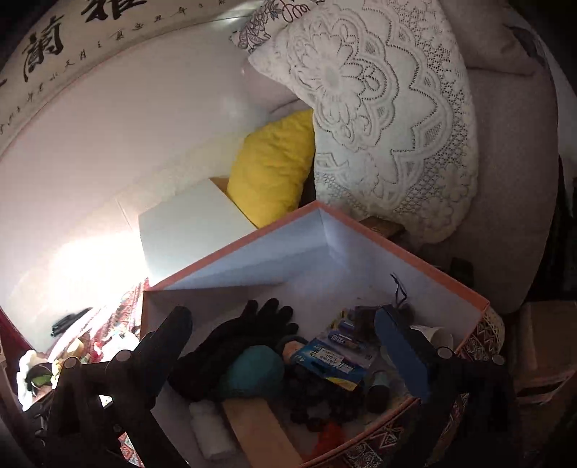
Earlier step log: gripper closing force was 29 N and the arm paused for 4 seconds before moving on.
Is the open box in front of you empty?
No, it holds several items.
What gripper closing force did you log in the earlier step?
29 N
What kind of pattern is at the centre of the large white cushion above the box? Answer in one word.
Floral
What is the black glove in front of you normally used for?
Covering and protecting a hand
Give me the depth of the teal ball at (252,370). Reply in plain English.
Looks like 0.225 m.
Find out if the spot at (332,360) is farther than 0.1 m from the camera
Yes
